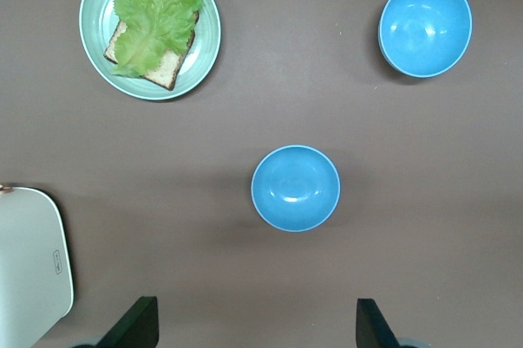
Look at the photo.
Input: Relative to my fingertips, how far to the side is the muted blue bowl at (x=296, y=188) in cm? Number only. Positive means right.
Output: 3.5
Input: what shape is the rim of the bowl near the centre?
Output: Its rim is round.
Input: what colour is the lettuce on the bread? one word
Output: Green
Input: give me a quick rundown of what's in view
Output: A plain grey-brown surface seen from above, with bowls in the middle and at the upper right. A plate with lettuce on a slice of bread is at the upper left, and a pale rounded-corner object is at the left edge. Two dark gripper fingers show at the bottom.
Input: How far does the arm still need to advance before the fingertips are even with the muted blue bowl at (x=296, y=188) in cm? Number only.
Output: 38.3
